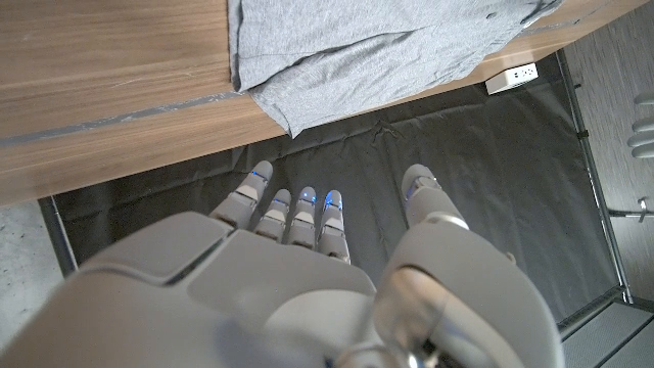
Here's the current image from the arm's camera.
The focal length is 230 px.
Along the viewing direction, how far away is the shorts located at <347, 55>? Its depth is about 28.8 centimeters.
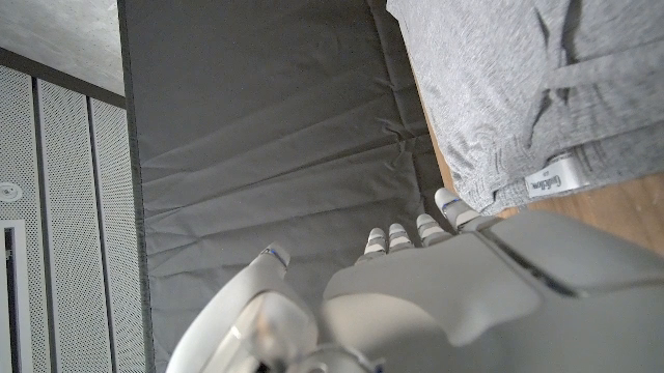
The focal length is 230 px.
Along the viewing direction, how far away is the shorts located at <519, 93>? Its depth is about 16.1 centimeters.
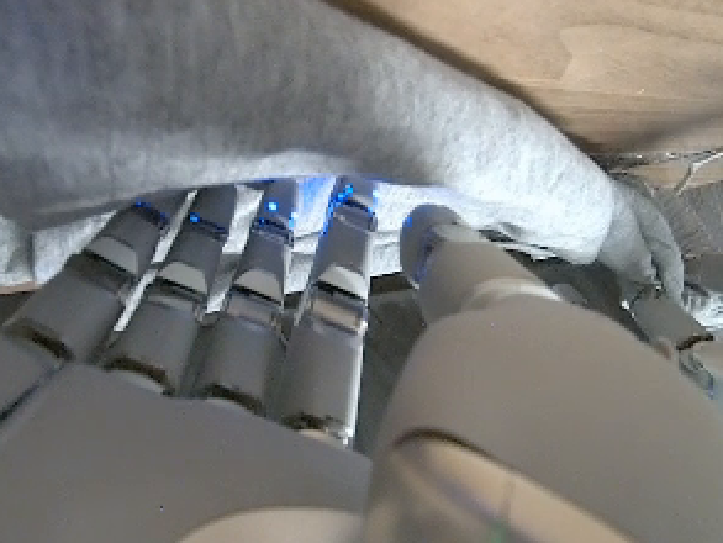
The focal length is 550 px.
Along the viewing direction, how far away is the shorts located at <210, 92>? Its depth is about 8.9 centimeters.
